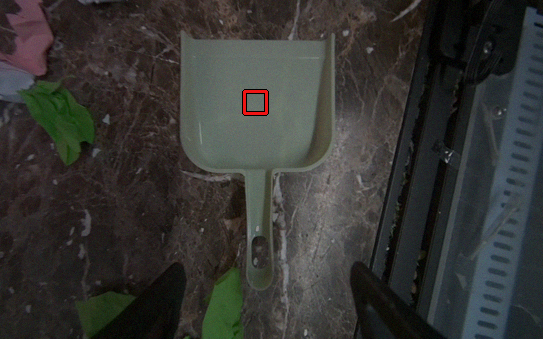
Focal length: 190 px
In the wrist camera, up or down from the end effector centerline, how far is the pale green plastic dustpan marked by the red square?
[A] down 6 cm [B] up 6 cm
B
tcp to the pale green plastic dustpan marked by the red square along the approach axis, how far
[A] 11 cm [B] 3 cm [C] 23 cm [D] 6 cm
A
